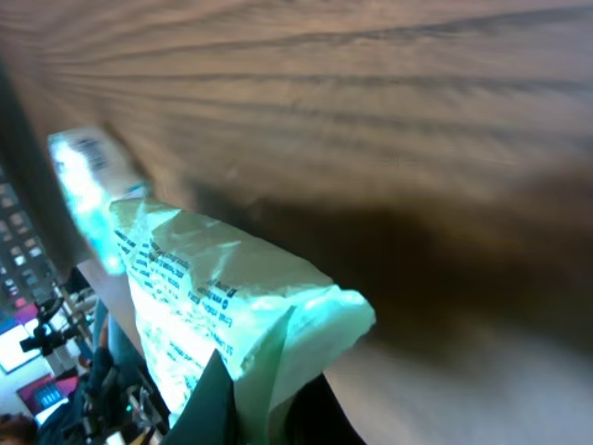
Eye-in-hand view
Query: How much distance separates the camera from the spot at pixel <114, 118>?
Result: 194 millimetres
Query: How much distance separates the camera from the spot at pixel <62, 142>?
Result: 192 millimetres
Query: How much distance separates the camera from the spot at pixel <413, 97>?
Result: 70 millimetres
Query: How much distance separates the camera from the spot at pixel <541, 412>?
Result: 80 millimetres
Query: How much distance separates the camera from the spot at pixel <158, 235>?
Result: 115 millimetres
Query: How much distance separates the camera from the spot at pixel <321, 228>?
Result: 107 millimetres
